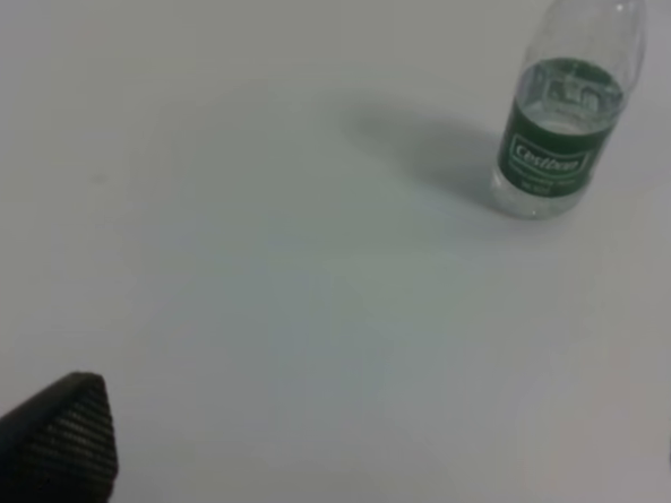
> Work out how far point (552, 232) is from the camera's viewpoint. Give it in meters. Just the number.
0.367
> Which has the larger distance to the camera, point (497, 490) or point (280, 37)?
point (280, 37)
> Find the distance between point (31, 213) and point (592, 466). Give it in meters. Just the number.
0.309
